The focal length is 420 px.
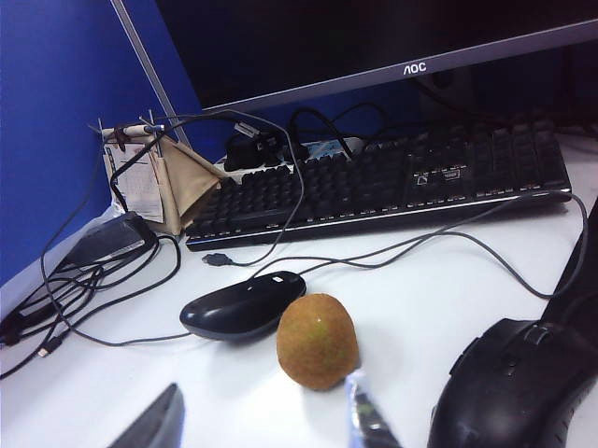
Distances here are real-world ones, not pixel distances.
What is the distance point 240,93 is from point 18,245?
0.365 m

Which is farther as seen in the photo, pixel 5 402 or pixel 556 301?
pixel 5 402

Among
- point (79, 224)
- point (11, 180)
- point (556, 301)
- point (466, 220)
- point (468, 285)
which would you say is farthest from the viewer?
point (79, 224)

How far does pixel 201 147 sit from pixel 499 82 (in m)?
0.465

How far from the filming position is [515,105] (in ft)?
1.746

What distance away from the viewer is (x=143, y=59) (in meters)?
0.709

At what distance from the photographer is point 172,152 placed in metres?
0.564

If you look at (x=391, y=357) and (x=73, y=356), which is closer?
(x=391, y=357)

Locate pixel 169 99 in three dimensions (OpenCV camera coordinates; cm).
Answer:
(-23.6, -21.6, 74.6)

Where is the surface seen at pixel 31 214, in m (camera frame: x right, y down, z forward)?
(-0.377, -0.012, 0.590)

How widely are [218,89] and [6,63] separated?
10.93 inches

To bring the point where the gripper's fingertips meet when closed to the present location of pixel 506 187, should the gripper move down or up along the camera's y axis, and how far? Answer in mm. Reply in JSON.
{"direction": "up", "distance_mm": 69}

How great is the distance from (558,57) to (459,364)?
0.411 metres

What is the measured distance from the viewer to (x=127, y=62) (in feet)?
2.283

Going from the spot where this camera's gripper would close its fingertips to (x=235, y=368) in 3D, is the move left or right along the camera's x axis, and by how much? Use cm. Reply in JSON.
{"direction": "left", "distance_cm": 4.7}

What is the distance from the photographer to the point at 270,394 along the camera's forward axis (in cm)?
31.2

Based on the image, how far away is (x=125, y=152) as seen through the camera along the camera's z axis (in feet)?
1.958

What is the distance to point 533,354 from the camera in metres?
0.232

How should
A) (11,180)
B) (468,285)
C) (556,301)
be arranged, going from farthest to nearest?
(11,180) > (468,285) > (556,301)

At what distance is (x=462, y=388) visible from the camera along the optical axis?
231 millimetres

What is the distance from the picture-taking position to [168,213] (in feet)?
1.927

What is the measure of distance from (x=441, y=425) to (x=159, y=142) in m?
0.465

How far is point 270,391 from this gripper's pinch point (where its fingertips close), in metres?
0.236

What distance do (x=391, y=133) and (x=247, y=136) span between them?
0.700 ft

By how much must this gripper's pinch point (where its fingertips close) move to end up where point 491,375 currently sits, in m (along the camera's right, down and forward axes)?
(0.109, 0.045, 0.133)

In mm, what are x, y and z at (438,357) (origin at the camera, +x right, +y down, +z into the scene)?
(92, 92, 293)
